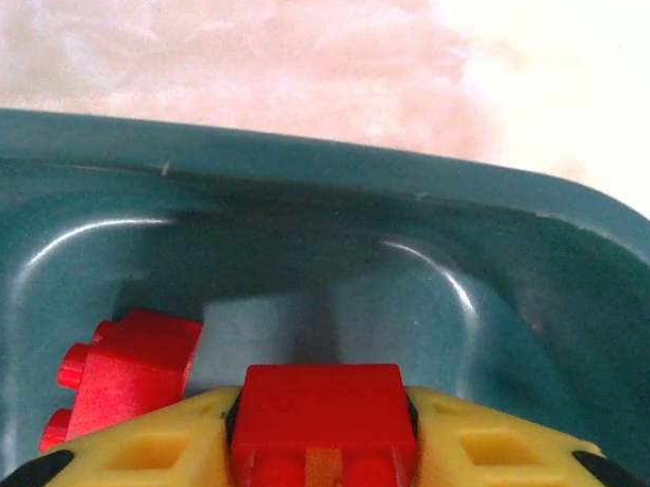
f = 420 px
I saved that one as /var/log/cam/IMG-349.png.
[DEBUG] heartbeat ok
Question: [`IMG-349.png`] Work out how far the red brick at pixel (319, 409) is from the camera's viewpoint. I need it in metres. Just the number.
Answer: 0.077

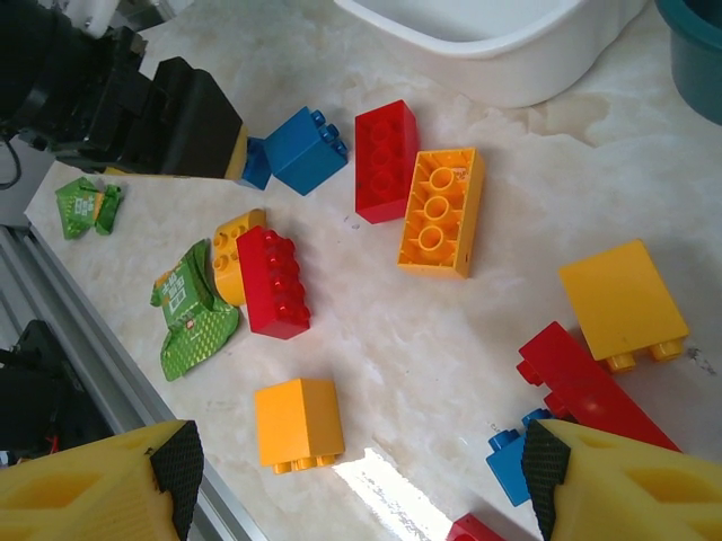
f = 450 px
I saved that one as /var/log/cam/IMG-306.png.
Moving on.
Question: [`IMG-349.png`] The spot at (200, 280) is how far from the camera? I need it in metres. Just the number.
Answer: 0.113

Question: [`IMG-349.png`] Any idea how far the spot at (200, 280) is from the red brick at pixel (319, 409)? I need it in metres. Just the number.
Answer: 0.053

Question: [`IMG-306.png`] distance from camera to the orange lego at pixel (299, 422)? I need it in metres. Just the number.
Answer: 0.217

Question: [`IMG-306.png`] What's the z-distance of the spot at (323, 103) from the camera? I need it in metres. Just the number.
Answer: 0.315

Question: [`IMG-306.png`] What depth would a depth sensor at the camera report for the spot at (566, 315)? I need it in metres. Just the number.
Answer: 0.199

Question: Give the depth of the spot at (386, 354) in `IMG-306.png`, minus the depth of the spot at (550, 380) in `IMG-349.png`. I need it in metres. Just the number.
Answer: 0.137

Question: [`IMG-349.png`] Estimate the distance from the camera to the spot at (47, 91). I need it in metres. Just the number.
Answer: 0.105

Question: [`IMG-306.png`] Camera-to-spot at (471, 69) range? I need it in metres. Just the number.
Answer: 0.204

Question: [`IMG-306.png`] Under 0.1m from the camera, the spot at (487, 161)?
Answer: no

